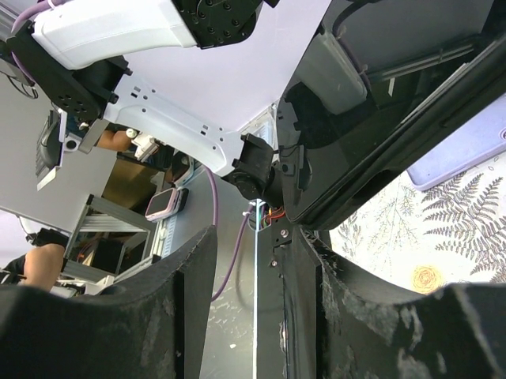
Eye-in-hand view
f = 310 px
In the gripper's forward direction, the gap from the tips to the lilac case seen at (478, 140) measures 207 millimetres.
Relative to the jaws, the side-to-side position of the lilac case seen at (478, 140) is 274 millimetres to the right.
